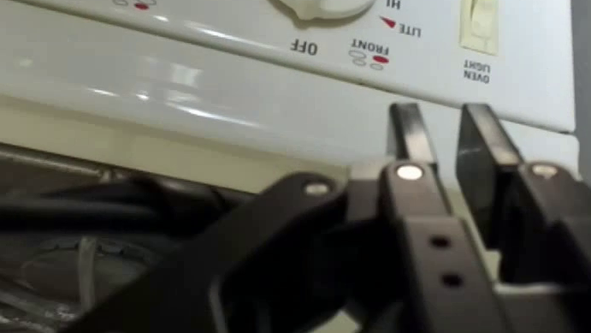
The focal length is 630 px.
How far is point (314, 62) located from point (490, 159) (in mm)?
115

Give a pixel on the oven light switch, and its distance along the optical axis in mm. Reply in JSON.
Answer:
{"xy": [481, 20], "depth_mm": 271}

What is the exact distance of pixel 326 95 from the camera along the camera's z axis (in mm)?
236

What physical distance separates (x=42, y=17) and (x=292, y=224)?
16.0 cm

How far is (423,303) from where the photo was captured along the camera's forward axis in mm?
81

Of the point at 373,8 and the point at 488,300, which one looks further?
the point at 373,8

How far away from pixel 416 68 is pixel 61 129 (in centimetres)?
13.4

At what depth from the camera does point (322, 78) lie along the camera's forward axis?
9.38 inches

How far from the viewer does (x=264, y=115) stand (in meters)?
0.226

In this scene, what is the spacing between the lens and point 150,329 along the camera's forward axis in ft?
0.275

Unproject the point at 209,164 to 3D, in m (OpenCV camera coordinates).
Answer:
(-0.030, -0.001, 0.224)

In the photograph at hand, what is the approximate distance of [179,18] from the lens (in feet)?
0.773

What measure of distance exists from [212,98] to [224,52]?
0.022 meters

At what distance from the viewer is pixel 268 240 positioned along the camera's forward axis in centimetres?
10.3

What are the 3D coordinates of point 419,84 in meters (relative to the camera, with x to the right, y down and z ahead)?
(0.050, -0.033, 0.247)

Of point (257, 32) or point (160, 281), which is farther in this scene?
point (257, 32)

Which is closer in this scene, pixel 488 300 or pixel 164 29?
pixel 488 300

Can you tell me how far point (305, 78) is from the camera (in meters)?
0.237
